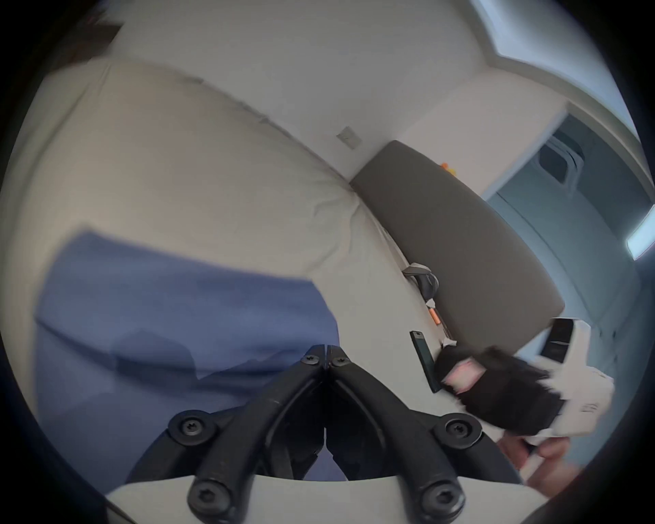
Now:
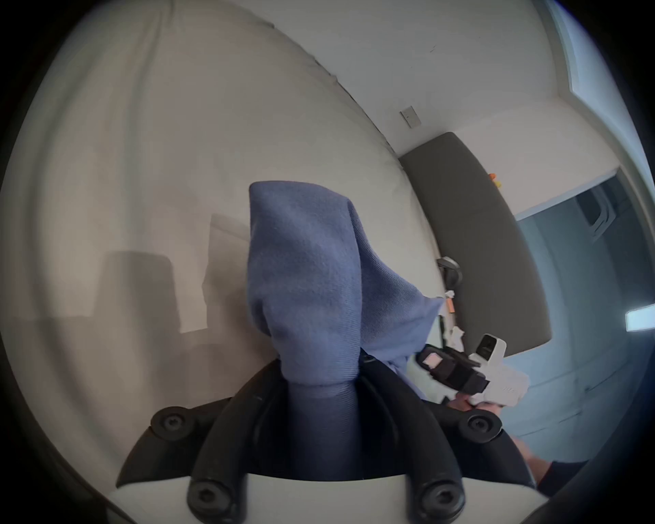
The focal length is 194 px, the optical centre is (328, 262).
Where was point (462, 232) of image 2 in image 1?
[426, 233]
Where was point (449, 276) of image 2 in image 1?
[423, 283]
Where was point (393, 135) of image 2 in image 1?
[337, 160]
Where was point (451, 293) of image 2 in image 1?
[432, 302]
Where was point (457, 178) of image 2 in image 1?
[409, 181]
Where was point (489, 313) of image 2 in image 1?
[483, 310]
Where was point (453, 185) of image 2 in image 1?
[406, 189]
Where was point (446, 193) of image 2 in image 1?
[400, 200]
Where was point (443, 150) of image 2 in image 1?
[389, 159]
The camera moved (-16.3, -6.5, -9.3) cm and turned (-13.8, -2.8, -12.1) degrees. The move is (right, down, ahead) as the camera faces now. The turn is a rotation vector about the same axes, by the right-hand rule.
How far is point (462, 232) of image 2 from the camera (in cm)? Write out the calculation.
Match in image 1: (426, 233)
Lens distortion: too large to triangulate
Depth by eye ≈ 87.5 cm
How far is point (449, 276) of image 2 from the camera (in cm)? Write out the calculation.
Match in image 1: (423, 283)
Lens distortion: too large to triangulate
Depth by eye ≈ 83.7 cm
